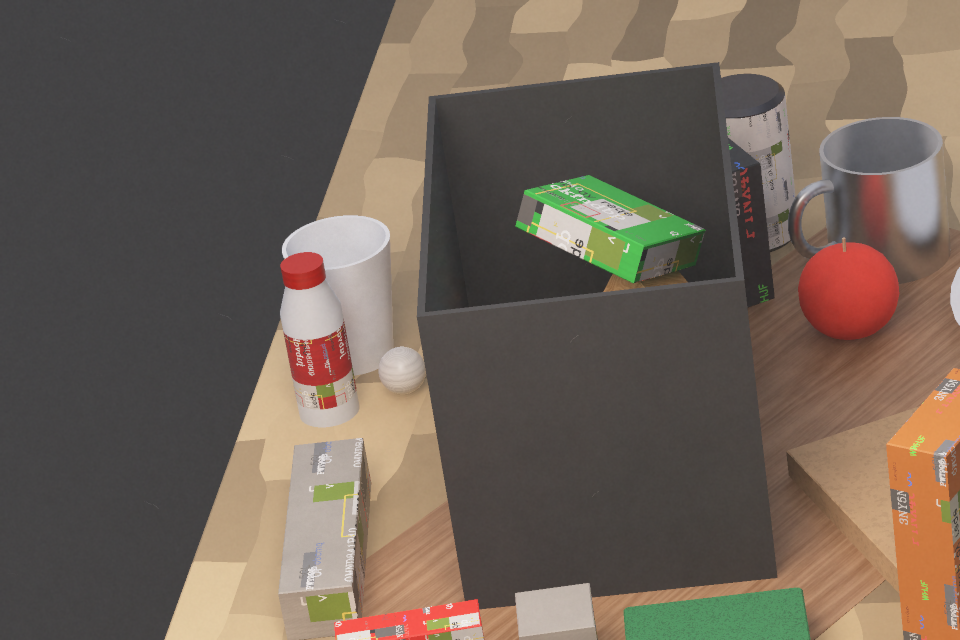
Checking: how far is the ball located at (402,370) from my camera right now, in centimeters? Just the number.
237
How far is it from the bottle located at (316,343) over to pixel (693,98), in centimeters? Just the number.
31
How far is it from the mug located at (882,194) over to the ball located at (402,370), in centimeters? Just the number.
36
Let me know the depth of the mug located at (882,194). I need it in centimeters. Just the number.
239
Tell me the distance from the viewpoint to pixel (299,218). I need it in centimeters. Just the number.
405
How far into the scene is pixel (805,240), counting from the camera, in centimeters? Just the number.
242
Can you measure pixel (875,491) to the box located at (325,538), in centimeters? Just the number.
36
